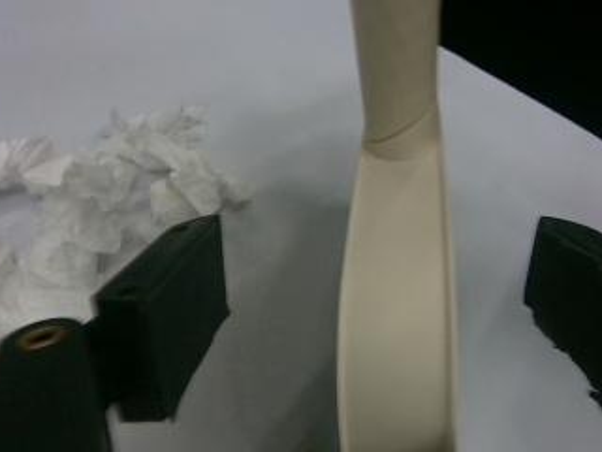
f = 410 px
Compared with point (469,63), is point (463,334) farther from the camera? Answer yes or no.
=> no
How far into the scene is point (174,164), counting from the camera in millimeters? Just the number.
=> 191
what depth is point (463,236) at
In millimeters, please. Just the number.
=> 234
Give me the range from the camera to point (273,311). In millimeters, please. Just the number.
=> 173
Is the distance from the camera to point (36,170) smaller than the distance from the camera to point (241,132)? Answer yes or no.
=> yes
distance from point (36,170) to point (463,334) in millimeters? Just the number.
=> 199
